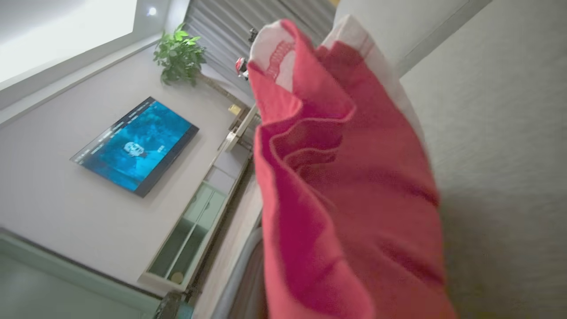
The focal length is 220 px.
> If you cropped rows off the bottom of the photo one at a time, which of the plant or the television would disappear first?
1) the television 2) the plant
1
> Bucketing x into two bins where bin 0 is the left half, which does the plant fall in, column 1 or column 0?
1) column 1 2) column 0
2
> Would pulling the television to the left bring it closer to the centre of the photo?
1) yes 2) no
2
